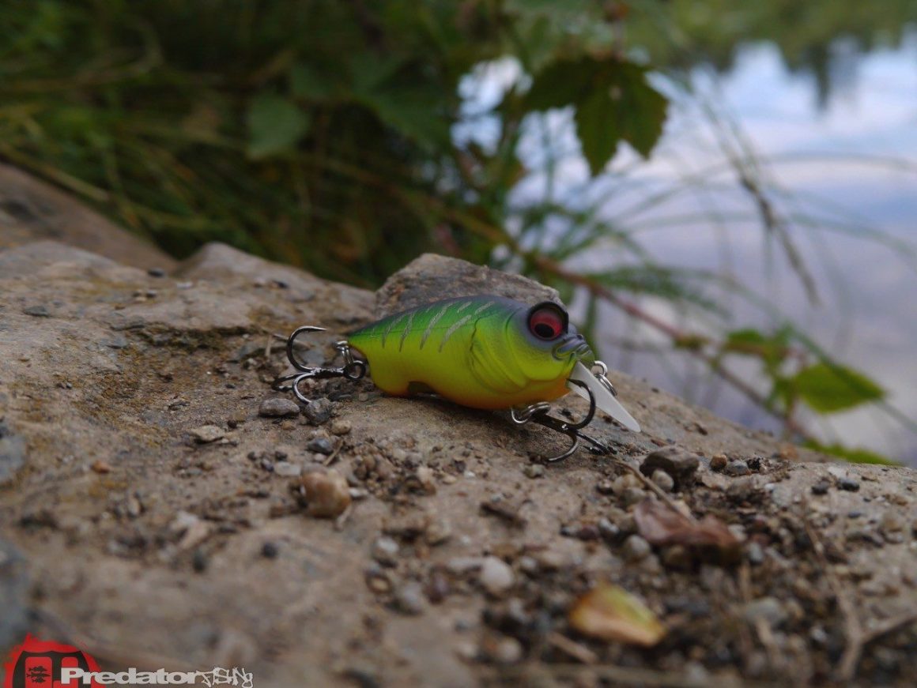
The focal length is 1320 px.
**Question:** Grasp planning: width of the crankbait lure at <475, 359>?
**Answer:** 18 mm.

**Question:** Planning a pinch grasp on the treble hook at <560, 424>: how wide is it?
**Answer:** 14 mm.

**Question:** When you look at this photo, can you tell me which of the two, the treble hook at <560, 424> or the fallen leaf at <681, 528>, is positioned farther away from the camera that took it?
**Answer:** The treble hook.

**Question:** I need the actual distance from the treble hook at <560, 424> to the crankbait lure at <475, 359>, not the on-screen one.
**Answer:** 21 mm.

